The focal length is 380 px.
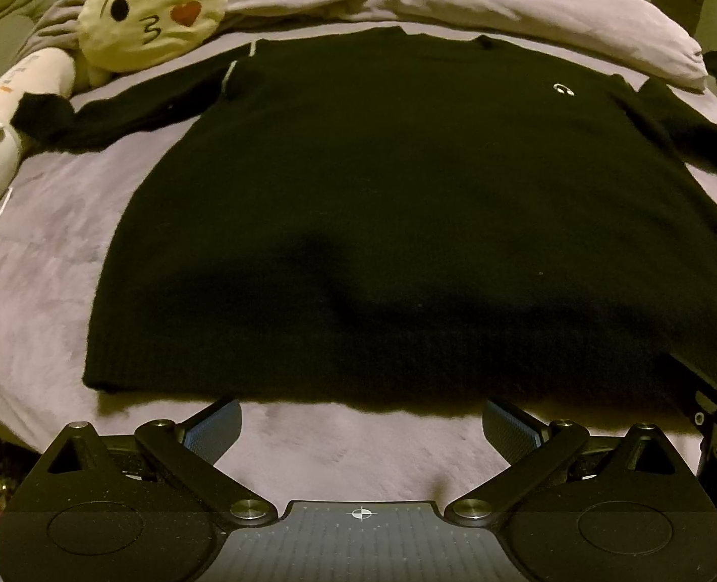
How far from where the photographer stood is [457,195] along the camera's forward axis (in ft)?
0.84

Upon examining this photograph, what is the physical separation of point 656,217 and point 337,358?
301 millimetres

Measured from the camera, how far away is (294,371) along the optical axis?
0.678 feet

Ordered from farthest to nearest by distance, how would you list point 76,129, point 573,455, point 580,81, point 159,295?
point 580,81 > point 76,129 > point 159,295 > point 573,455

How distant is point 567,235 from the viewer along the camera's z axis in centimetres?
23.3

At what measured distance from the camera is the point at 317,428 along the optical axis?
0.20 meters

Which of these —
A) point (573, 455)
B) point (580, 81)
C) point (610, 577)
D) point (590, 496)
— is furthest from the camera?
point (580, 81)

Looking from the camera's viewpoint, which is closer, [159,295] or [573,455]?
[573,455]

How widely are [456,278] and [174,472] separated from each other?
16.7 centimetres

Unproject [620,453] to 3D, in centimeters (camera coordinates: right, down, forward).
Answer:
(6.3, 3.8, 6.9)

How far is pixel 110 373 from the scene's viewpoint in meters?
0.20

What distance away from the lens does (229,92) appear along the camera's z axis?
0.38m

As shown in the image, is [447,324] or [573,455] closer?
[573,455]

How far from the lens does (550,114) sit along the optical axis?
357 mm

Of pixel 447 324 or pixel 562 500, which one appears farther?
pixel 447 324

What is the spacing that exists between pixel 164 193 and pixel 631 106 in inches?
22.49

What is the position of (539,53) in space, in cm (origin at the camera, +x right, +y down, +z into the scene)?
(29.6, -39.8, 48.0)

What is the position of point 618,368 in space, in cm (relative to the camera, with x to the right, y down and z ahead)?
(15.1, 4.3, 17.7)

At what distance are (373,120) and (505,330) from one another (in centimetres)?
23.8

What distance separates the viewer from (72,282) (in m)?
0.27

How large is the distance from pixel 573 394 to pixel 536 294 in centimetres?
6.5

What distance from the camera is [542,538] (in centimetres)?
4.8

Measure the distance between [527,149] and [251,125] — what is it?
0.26 metres
